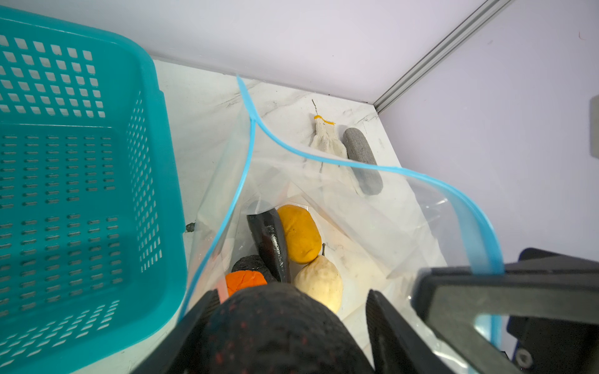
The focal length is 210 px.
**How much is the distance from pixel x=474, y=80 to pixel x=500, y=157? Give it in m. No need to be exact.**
0.19 metres

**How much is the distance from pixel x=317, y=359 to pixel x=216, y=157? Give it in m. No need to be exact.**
0.32 metres

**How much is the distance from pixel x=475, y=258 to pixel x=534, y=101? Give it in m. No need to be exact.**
0.62 metres

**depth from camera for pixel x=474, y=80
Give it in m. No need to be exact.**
0.55 metres

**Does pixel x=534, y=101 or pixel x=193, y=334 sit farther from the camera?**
pixel x=534, y=101

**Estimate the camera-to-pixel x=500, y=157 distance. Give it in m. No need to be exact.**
0.52 metres

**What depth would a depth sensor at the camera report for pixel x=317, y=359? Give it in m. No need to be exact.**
0.06 metres

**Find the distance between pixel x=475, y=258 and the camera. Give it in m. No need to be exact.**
0.08 metres

